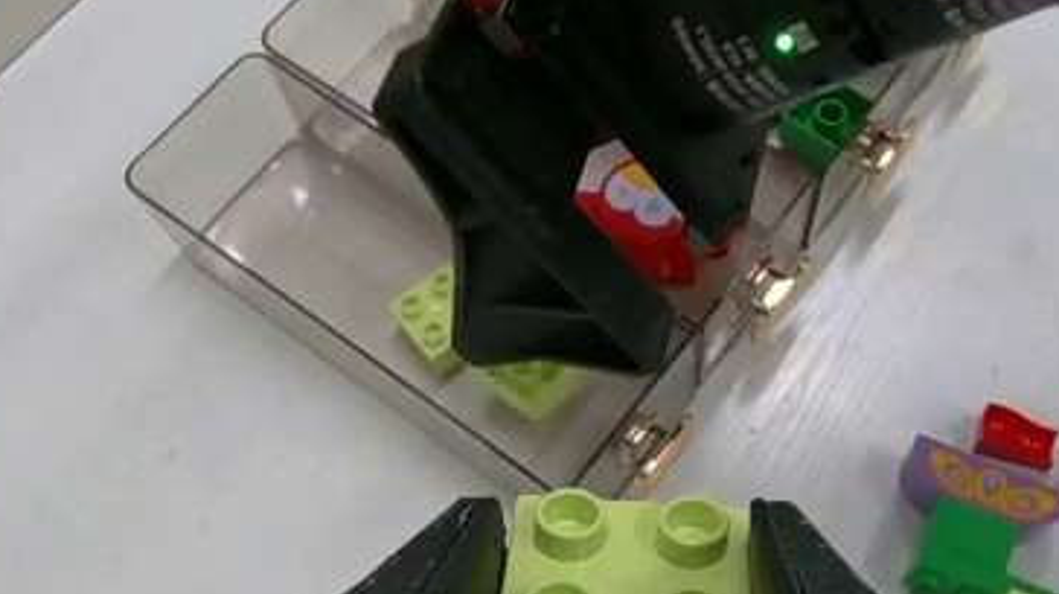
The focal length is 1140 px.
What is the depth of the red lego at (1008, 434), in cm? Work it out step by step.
Real size ~ 3.3 cm
Endpoints: (978, 427), (1055, 446)
Apparent size = sqrt((1055 - 978)**2 + (446 - 427)**2) = 79 px
Distance from the camera = focal length * real size / apparent size = 1140 * 3.3 / 79 = 47.6 cm
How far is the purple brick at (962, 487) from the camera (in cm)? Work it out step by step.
Real size ~ 5.9 cm
Endpoints: (902, 466), (1056, 520)
Apparent size = sqrt((1056 - 902)**2 + (520 - 466)**2) = 163 px
Distance from the camera = focal length * real size / apparent size = 1140 * 5.9 / 163 = 41.3 cm
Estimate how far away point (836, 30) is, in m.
0.250
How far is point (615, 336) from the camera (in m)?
0.290
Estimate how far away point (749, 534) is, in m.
0.150
